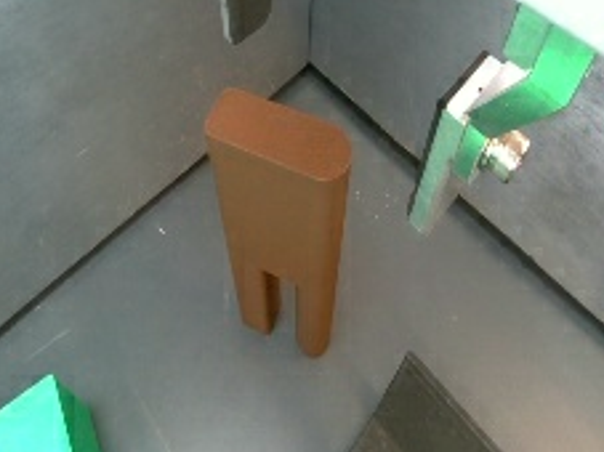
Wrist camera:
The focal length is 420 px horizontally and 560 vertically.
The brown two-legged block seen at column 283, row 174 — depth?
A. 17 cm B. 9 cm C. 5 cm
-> A
